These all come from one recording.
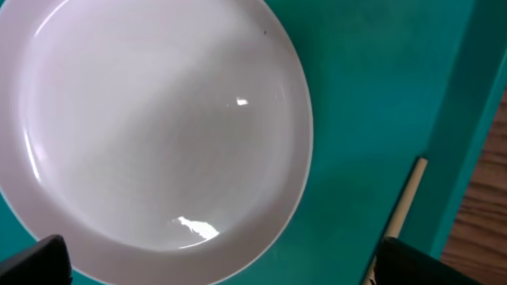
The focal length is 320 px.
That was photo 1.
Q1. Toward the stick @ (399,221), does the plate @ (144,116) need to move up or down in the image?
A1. Down

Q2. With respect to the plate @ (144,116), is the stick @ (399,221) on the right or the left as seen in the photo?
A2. Right

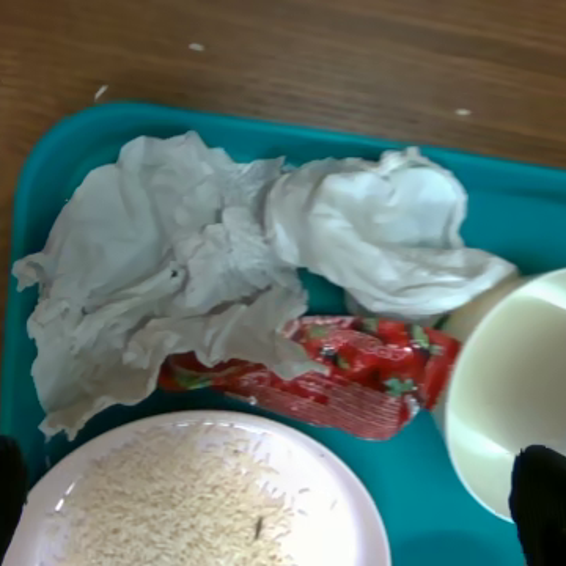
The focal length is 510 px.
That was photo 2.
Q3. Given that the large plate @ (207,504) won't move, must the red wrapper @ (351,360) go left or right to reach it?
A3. Left

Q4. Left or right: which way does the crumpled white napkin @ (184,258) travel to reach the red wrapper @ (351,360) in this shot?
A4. Right

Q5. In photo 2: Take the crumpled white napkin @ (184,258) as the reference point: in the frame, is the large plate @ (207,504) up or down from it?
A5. Down

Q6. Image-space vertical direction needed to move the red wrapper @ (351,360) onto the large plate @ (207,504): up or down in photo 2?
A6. Down

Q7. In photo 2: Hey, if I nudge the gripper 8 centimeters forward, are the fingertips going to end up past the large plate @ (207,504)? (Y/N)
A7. N

